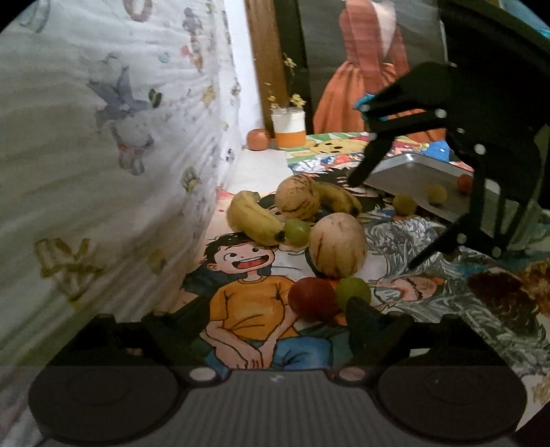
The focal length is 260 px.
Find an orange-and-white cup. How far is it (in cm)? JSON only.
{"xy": [289, 121], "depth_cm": 57.1}
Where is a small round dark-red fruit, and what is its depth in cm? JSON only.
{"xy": [312, 297], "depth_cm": 16.1}
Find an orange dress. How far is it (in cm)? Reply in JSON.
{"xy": [367, 72], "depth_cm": 74.7}
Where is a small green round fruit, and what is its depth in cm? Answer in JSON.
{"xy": [348, 287], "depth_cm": 16.7}
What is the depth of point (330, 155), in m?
0.51
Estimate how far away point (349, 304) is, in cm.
13.3
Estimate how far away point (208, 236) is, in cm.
27.5
